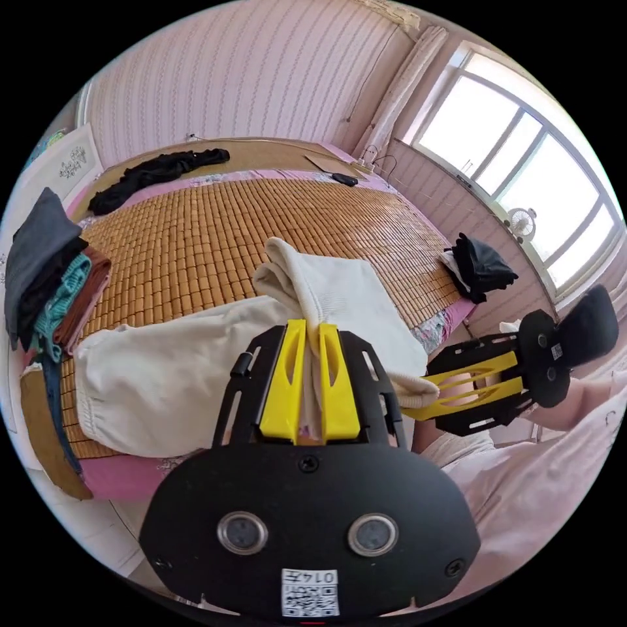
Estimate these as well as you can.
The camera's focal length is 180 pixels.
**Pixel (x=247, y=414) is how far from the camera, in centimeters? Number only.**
6.4

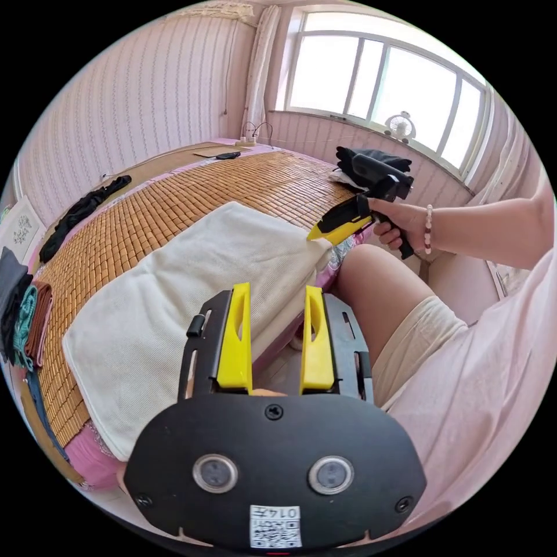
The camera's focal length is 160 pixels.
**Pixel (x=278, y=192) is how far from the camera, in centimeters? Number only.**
59.6

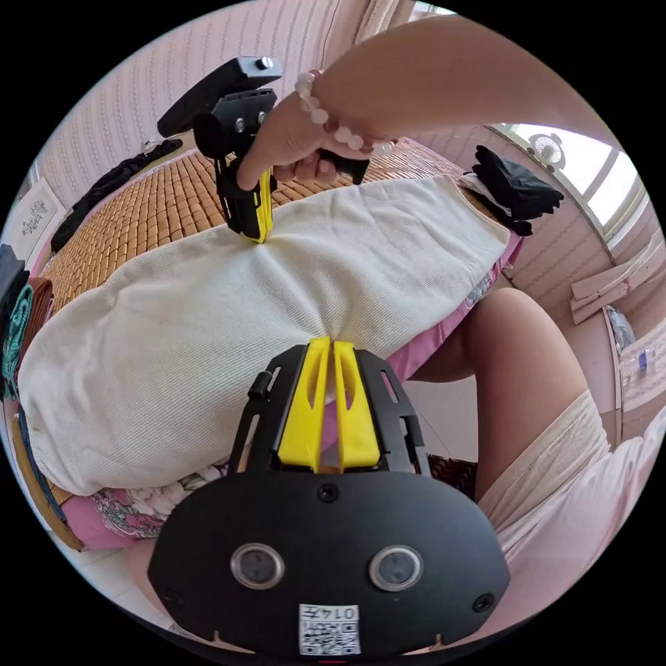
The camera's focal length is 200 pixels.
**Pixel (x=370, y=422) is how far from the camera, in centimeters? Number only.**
7.4

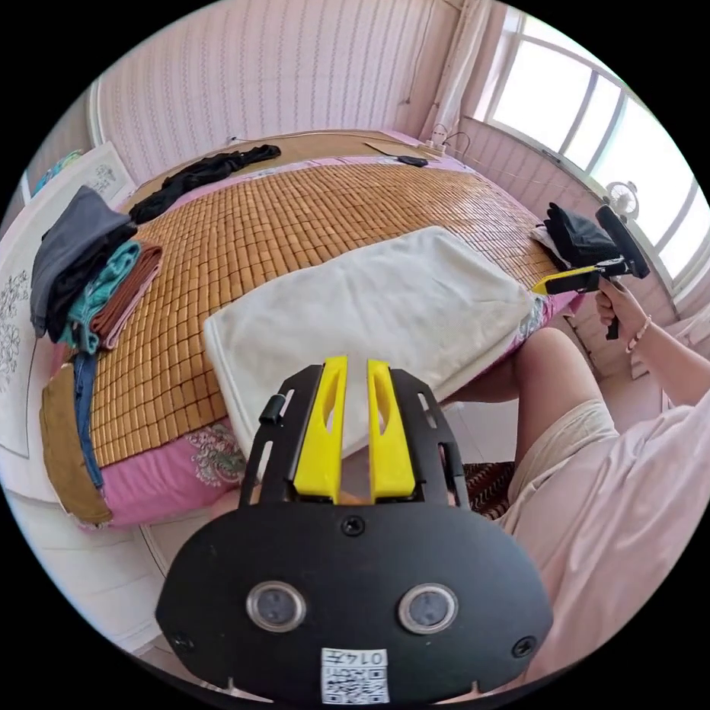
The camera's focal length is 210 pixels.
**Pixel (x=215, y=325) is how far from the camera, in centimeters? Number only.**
28.9

